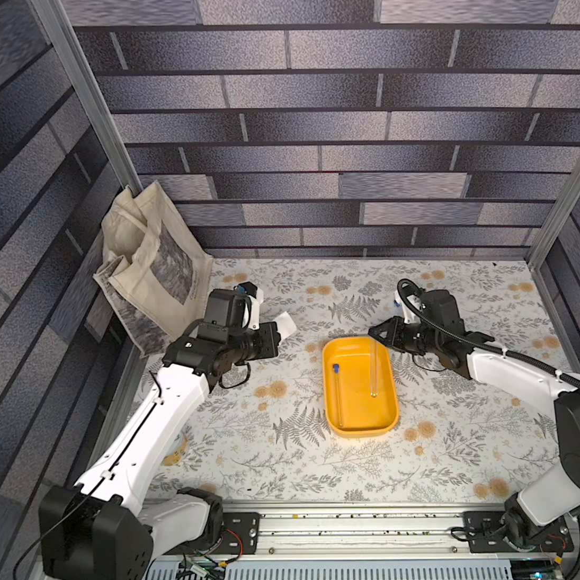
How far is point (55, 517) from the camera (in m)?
0.390
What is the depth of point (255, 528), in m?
0.757
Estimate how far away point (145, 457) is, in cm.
43.7
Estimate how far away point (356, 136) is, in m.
0.971
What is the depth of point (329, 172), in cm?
104.3
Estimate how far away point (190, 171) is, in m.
1.030
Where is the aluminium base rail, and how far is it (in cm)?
(321, 536), 76.7 cm
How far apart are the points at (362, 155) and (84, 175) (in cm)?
66.2
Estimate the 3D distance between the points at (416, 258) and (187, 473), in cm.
88.2
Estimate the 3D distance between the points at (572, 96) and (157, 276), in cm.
106.6
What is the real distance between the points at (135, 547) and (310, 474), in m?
0.456
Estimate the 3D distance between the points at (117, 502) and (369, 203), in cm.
92.5
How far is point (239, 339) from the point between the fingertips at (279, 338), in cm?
16.3
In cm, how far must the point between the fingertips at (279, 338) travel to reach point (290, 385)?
20.2
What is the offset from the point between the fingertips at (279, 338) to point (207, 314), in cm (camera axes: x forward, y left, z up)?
-20.7, 8.7, 6.1
